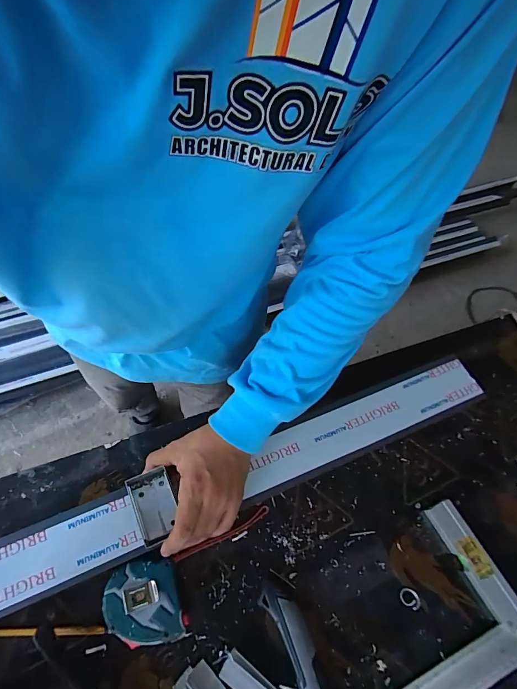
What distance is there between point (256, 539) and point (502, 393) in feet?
1.431

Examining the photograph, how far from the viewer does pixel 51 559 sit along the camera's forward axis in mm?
323

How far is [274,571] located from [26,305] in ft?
1.294

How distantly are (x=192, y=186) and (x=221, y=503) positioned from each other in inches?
11.28

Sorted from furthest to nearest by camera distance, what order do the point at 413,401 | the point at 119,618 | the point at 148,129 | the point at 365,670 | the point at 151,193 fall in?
1. the point at 413,401
2. the point at 365,670
3. the point at 119,618
4. the point at 151,193
5. the point at 148,129

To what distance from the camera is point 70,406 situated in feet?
4.011

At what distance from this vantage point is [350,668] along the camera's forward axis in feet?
1.147

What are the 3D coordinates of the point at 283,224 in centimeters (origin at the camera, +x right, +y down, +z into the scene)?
(1.6, -8.7, 28.8)

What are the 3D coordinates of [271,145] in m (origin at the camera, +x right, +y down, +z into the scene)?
(0.005, -0.111, 0.225)

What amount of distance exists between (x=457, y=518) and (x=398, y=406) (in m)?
0.154

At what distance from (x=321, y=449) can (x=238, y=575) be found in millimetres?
180

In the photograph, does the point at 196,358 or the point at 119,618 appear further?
the point at 196,358

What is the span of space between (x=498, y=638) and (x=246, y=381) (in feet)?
1.303

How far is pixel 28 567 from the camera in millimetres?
316

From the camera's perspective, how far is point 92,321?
345 mm

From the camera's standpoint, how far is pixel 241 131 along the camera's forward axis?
0.717ft

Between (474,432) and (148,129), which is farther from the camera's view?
(474,432)

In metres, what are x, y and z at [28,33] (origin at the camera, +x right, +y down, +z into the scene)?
(-0.100, -0.130, 0.162)

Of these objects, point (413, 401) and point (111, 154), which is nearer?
point (111, 154)

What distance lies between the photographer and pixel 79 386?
49.87 inches

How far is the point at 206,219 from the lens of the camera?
0.267 meters

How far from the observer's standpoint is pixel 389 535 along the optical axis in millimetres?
435

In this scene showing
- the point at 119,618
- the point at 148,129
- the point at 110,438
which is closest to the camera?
the point at 148,129
